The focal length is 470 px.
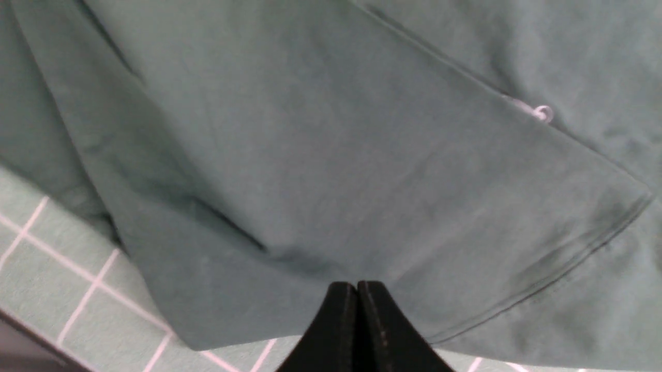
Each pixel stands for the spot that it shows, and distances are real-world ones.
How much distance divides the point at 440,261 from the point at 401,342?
0.531 ft

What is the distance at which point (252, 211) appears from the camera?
237mm

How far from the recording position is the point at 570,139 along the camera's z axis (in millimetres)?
241

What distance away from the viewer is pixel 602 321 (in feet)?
0.795

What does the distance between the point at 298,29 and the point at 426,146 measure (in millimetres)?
89

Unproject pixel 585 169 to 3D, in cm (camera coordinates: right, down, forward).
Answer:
(12.5, -1.3, 24.0)

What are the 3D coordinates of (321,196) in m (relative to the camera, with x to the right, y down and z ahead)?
(-0.010, 0.001, 0.237)

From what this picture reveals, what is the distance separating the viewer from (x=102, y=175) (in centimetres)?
23.8

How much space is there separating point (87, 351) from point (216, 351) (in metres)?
0.064

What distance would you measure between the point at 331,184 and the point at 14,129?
0.164 m

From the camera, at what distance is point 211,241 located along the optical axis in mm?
236

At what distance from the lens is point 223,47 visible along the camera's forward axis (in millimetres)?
241

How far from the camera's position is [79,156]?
9.42 inches

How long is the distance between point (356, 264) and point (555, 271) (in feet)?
0.337

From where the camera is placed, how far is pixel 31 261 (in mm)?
236

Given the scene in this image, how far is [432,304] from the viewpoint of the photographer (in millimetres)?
242

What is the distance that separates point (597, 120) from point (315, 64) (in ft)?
0.479

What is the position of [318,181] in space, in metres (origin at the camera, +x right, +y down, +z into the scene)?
(-0.011, -0.007, 0.237)
